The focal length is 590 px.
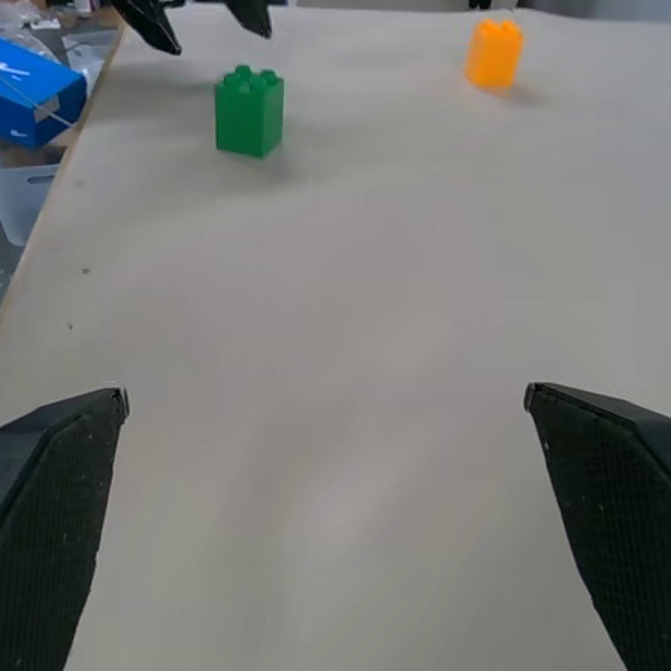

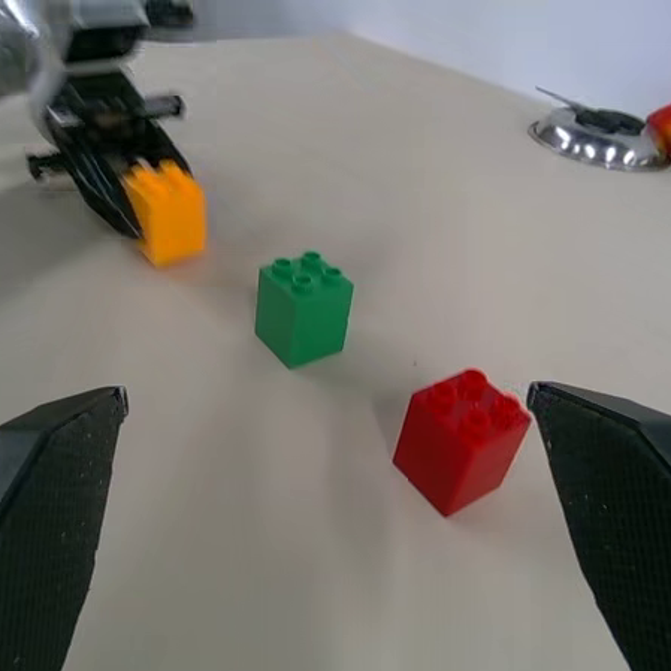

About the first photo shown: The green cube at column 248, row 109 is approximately 0.039 m in width.
